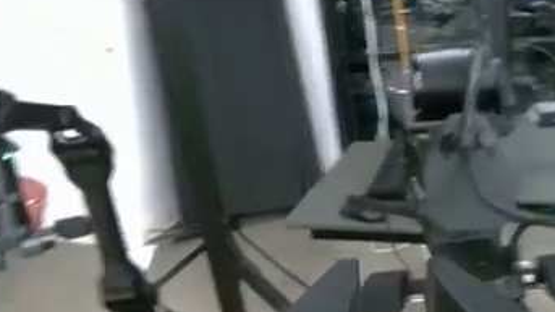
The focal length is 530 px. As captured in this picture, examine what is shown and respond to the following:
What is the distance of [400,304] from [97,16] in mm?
3129

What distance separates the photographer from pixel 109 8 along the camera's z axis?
3250mm

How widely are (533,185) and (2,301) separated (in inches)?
122.71

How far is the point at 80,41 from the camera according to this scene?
10.269 ft

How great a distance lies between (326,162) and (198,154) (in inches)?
121.76

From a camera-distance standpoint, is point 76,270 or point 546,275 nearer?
point 546,275

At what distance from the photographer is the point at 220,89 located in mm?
3437

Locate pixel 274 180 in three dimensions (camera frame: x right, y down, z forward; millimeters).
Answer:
(-10, 167, 3590)

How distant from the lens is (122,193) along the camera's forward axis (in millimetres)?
3383

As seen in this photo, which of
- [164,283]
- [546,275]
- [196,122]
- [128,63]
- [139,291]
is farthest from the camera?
[128,63]

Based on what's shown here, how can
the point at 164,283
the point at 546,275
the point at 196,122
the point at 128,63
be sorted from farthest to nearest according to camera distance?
the point at 128,63
the point at 164,283
the point at 196,122
the point at 546,275

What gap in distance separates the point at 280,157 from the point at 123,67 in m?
1.117

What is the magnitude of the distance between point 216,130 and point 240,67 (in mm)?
438

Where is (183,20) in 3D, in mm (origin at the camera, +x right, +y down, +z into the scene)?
(-124, -183, 747)

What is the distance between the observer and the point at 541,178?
1110mm

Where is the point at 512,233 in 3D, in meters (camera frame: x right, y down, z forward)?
(0.180, 0.059, 0.380)

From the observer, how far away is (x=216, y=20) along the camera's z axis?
11.219 feet

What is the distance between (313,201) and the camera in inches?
55.28

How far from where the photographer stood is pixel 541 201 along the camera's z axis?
1.019 m

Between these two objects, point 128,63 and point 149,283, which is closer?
point 149,283

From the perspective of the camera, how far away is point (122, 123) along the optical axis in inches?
131.89

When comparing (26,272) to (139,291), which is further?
(26,272)

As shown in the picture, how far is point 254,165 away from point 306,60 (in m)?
0.838
